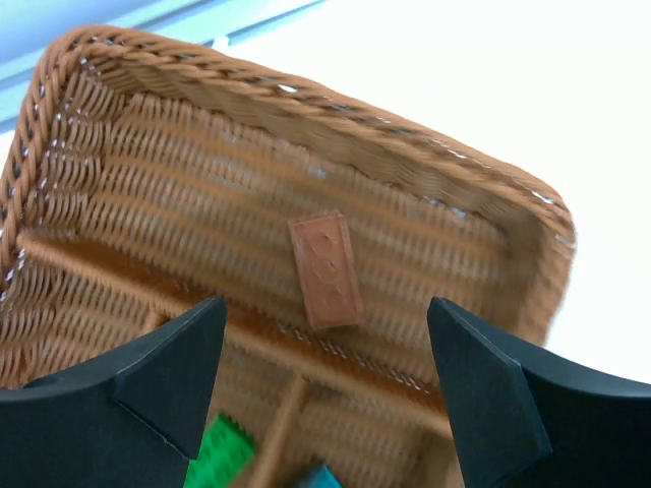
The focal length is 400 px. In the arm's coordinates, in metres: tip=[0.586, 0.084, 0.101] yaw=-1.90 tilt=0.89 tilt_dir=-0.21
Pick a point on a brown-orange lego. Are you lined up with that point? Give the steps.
Brown-orange lego: at (326, 269)
Going straight down, the gripper lands at: (347, 289)
Offset right in the picture ≈ -0.012 m
Offset up in the picture ≈ 0.012 m
Picture right, in the arm's axes = (cos(yaw), sin(yaw)) = (cos(-1.90), sin(-1.90)) = (-0.323, -0.946)
Picture up, in the arm's axes = (-sin(yaw), cos(yaw)) = (0.946, -0.323)
Move = offset right × picture right + offset up × picture up = -0.012 × (-0.323, -0.946) + 0.012 × (0.946, -0.323) = (0.015, 0.007) m
Goal = tip + move = (0.586, 0.084) + (0.015, 0.007) = (0.601, 0.091) m
Length of the move = √(0.015² + 0.007²) = 0.017 m
Lined up (within 0.02 m)? 0.017 < 0.02, so yes
